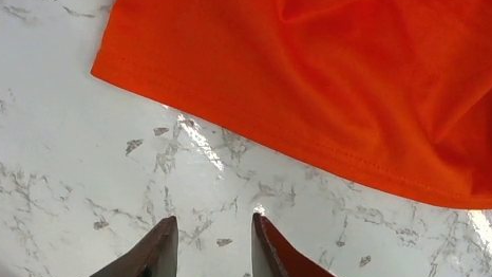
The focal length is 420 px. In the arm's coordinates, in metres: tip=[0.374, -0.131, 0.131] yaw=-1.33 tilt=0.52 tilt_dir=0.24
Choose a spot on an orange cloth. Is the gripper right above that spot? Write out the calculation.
Orange cloth: pixel (376, 50)
Spot straight below the gripper: (214, 137)
Offset right in the image ≈ 0.092 m
Offset up in the image ≈ 0.054 m
Image right, in the arm's axes = (cos(yaw), sin(yaw)) = (cos(-1.33), sin(-1.33)) = (0.238, -0.971)
Image up, in the arm's axes = (-sin(yaw), cos(yaw)) = (0.971, 0.238)
Move = offset right * image right + offset up * image up = 0.092 * (0.238, -0.971) + 0.054 * (0.971, 0.238) = (0.074, -0.076) m
New position = tip + move = (0.374, -0.131) + (0.074, -0.076) = (0.448, -0.207) m
Length of the move = sqrt(0.074^2 + (-0.076)^2) = 0.106 m
Lined up (within 0.02 m)? 0.106 >= 0.02, so no
